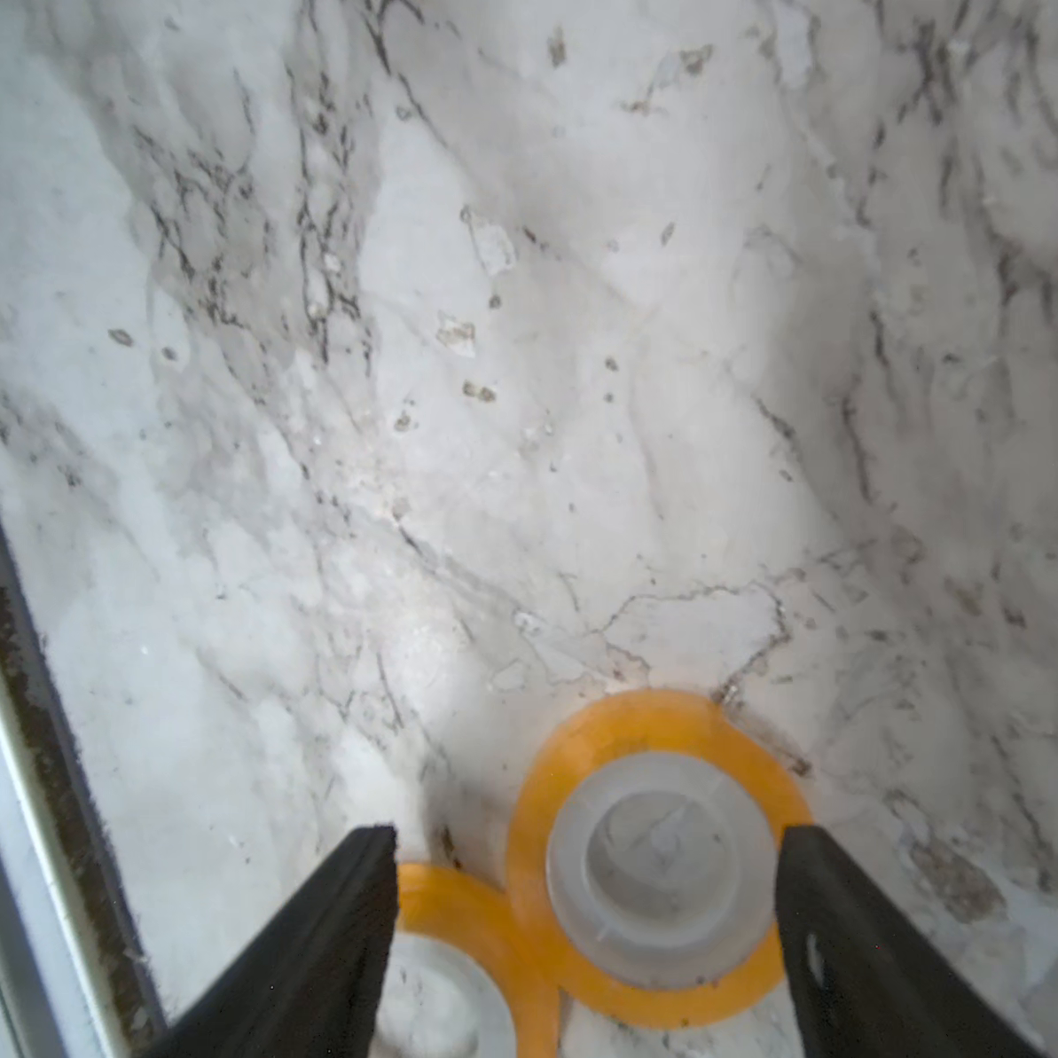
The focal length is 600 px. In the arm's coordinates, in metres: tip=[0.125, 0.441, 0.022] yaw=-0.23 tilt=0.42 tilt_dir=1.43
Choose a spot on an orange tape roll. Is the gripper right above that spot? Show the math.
Orange tape roll: pixel (651, 748)
Where the gripper would land: (575, 840)
Gap right in the image ≈ 0.013 m
Gap up in the image ≈ 0.016 m
Image right, in the arm's axes = (cos(yaw), sin(yaw)) = (cos(-0.23), sin(-0.23)) = (0.974, -0.228)
Image up, in the arm's axes = (-sin(yaw), cos(yaw)) = (0.228, 0.974)
Move = gap right × image right + gap up × image up = 0.013 × (0.974, -0.228) + 0.016 × (0.228, 0.974) = (0.016, 0.013) m
Target = tip + move = (0.125, 0.441) + (0.016, 0.013) = (0.141, 0.454) m
Distance to move = √(0.016² + 0.013²) = 0.021 m
Lined up (within 0.02 m)? 0.021 ≥ 0.02, so no
